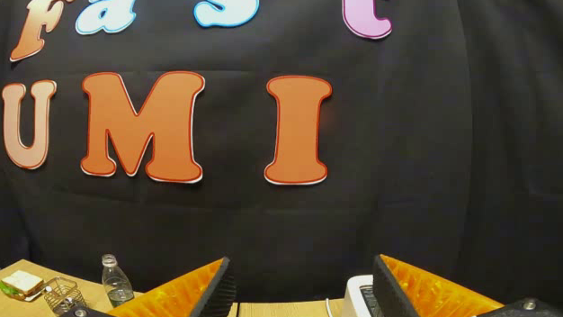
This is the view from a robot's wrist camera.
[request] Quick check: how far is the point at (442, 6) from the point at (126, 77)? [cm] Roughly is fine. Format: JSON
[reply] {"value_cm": 88}
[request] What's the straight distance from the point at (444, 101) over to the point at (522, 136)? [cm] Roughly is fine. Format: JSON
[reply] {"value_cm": 23}
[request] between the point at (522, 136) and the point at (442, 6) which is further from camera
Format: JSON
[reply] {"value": "point at (442, 6)"}
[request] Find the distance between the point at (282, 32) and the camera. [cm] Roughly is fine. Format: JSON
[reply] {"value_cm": 60}
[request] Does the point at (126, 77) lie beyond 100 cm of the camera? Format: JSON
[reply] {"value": false}
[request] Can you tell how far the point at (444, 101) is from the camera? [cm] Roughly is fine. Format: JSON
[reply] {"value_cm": 65}
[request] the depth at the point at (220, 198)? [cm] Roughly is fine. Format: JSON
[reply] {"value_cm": 64}
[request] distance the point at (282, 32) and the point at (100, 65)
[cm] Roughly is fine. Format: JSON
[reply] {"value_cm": 46}
